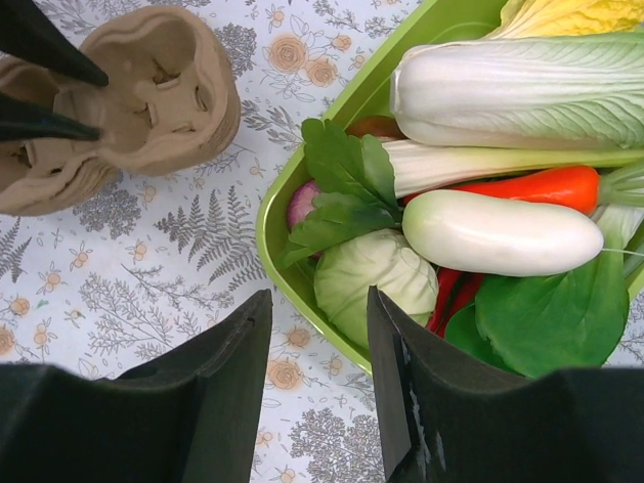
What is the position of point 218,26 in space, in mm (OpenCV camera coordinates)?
(-109, -228, 425)

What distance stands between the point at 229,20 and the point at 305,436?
0.43 metres

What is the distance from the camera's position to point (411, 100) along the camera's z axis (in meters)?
0.27

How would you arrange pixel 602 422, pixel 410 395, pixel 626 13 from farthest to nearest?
1. pixel 626 13
2. pixel 410 395
3. pixel 602 422

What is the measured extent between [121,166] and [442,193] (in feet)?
0.74

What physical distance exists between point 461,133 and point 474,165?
3.4 cm

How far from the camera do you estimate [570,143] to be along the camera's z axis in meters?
0.29

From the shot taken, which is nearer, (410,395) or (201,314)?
(410,395)

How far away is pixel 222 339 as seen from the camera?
9.5cm

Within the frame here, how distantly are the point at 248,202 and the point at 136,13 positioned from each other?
0.606ft

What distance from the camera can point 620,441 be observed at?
0.099ft

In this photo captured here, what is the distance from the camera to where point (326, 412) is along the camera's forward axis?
390mm

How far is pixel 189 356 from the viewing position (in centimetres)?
8.5

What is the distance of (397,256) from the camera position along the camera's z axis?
0.946ft

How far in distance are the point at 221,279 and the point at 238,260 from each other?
2.5cm

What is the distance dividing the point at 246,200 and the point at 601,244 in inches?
11.92

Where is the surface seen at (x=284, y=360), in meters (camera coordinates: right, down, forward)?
(-0.037, 0.118, 0.395)

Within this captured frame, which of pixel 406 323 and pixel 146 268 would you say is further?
pixel 146 268

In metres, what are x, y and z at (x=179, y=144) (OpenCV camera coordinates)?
(-0.096, -0.065, 0.272)

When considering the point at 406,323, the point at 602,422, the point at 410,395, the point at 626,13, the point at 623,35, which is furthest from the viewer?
the point at 626,13

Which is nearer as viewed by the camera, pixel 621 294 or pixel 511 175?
pixel 621 294

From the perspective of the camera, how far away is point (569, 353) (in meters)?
0.26

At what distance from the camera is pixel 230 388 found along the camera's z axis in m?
0.09
